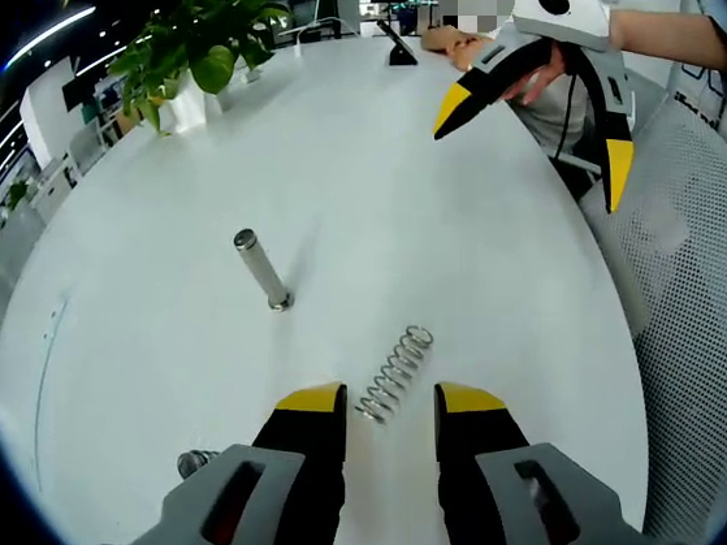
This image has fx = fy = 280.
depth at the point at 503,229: 7 inches
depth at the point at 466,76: 7 inches
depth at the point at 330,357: 6 inches
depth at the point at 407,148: 10 inches
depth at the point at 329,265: 7 inches
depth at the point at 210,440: 5 inches
